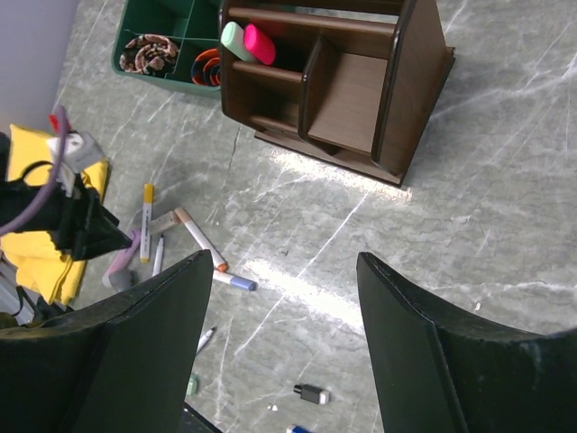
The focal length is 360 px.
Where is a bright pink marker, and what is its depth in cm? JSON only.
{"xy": [259, 44], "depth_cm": 33.4}
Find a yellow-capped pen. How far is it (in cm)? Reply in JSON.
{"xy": [149, 188], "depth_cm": 55.7}
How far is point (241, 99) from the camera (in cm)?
38.7
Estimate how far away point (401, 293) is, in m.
0.095
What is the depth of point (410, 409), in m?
0.078
